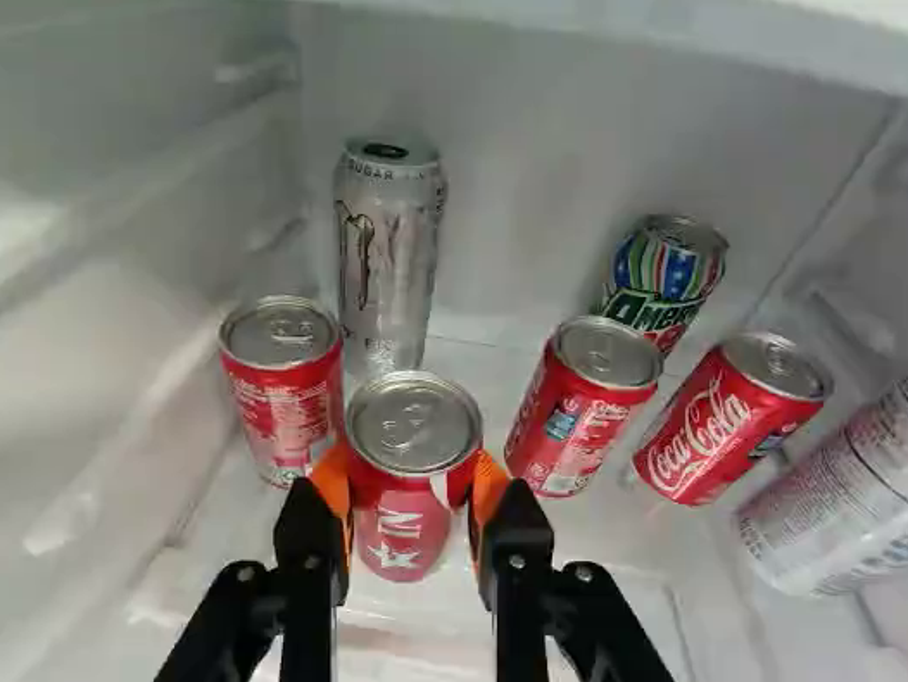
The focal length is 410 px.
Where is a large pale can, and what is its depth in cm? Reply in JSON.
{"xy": [870, 503], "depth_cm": 17.7}
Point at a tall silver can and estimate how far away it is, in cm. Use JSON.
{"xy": [387, 252], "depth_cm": 23.7}
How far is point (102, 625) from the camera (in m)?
0.180
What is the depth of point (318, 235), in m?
0.333
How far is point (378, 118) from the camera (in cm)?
28.6
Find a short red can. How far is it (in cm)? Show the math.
Position in the image: (285, 397)
Edge pixels: (235, 404), (341, 371)
Apparent span = sqrt((341 - 235)^2 + (404 - 371)^2) = 111 px
Physical span ≈ 5.3 cm
Distance from the camera = focal length * physical span / apparent span = 410 * 5.3 / 111 = 19.6 cm
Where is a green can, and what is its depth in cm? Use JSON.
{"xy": [663, 282], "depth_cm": 26.3}
